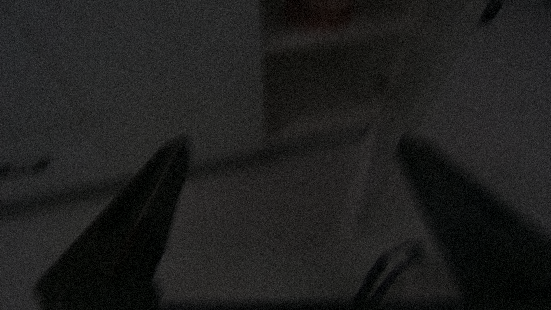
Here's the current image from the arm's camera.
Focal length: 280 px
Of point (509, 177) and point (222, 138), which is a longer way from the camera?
point (509, 177)
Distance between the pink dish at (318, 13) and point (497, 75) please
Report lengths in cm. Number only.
111.9
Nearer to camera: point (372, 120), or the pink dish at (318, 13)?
pink dish at (318, 13)
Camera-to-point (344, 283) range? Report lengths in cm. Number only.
69.5
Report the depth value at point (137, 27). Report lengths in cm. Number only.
48.1
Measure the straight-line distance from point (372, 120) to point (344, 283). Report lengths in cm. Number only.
49.0
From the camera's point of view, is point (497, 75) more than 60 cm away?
Yes
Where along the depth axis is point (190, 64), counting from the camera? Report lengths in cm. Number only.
56.1
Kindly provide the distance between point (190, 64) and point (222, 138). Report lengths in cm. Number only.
23.1
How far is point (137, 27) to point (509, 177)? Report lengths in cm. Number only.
115.1
